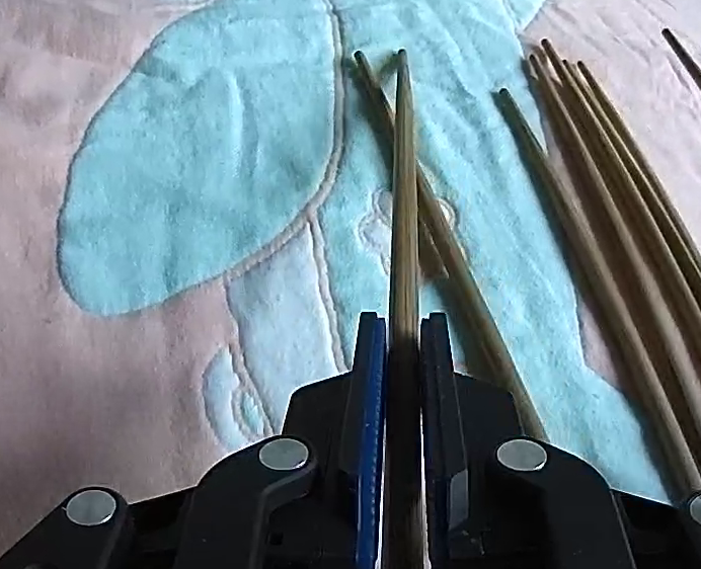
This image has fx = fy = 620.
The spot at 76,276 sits 18.1 cm from the camera.
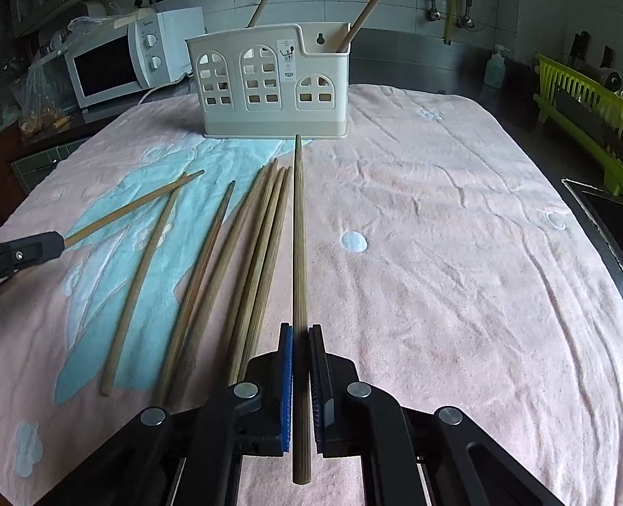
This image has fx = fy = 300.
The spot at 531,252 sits 21.0 cm from the camera.
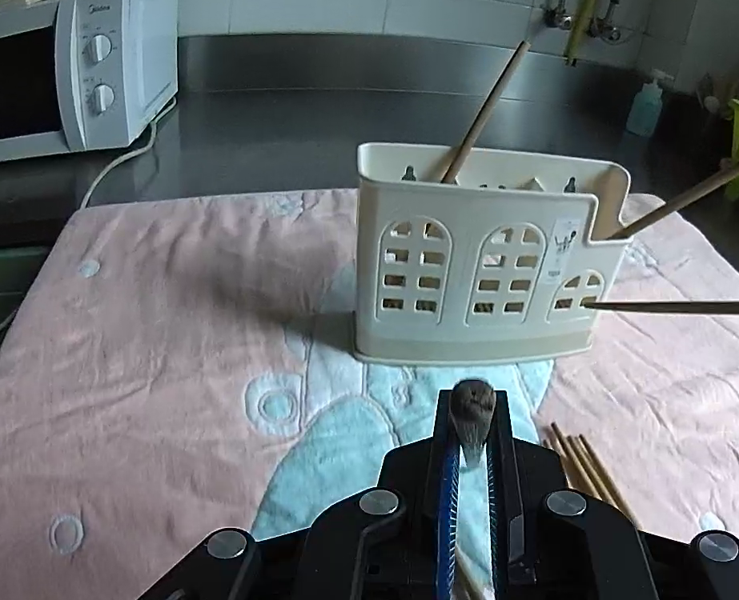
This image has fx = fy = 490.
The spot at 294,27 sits 91.4 cm from the camera.
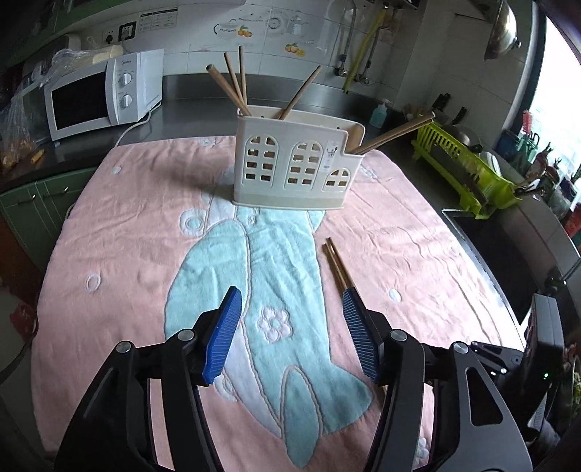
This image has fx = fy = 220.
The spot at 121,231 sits 25.5 cm from the camera.
